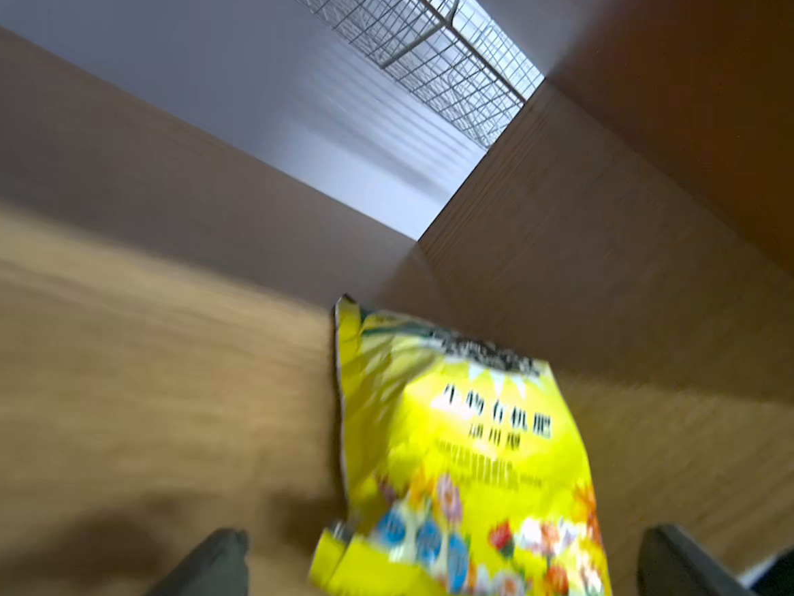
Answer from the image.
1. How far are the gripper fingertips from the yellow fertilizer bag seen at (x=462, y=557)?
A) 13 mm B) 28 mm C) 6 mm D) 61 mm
B
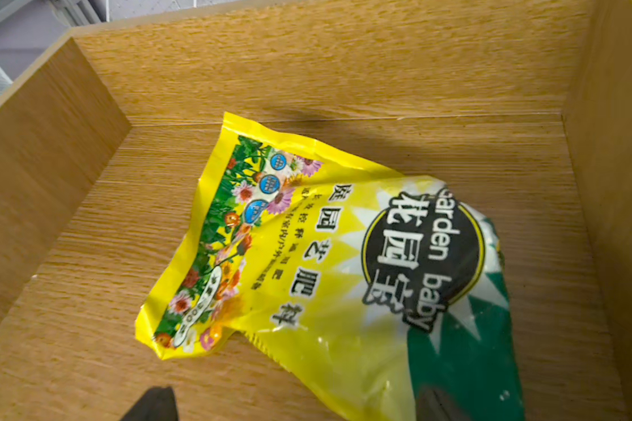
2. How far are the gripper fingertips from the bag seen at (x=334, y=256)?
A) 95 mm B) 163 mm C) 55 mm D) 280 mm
C
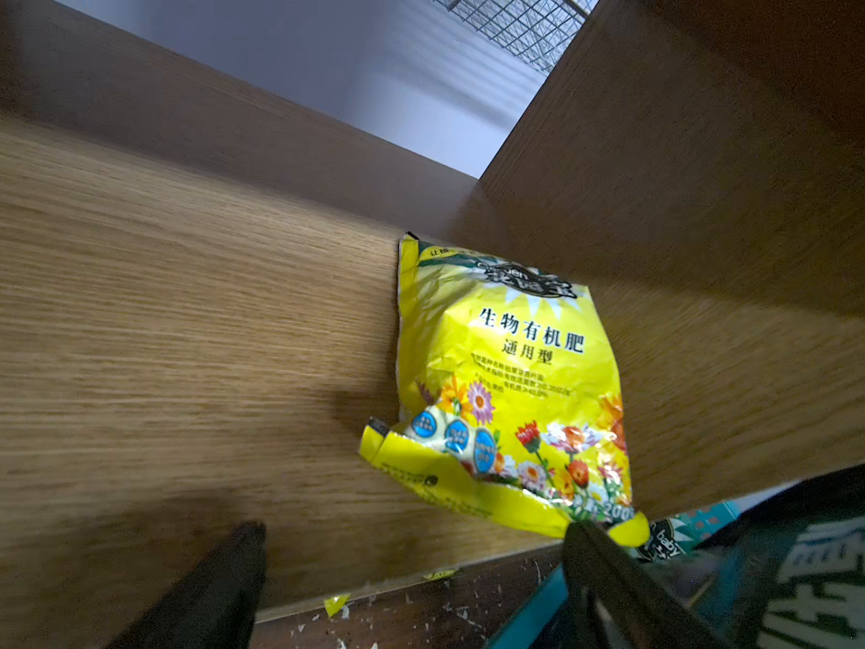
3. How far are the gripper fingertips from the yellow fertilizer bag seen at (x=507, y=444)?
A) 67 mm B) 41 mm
B
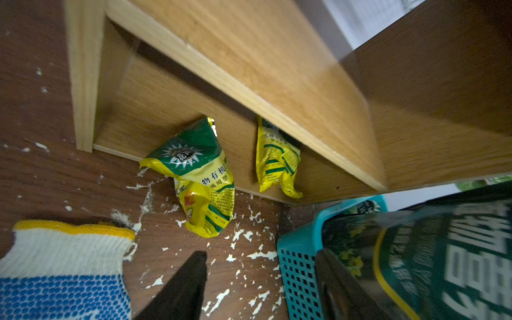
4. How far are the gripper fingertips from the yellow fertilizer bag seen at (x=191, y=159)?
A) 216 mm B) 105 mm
B
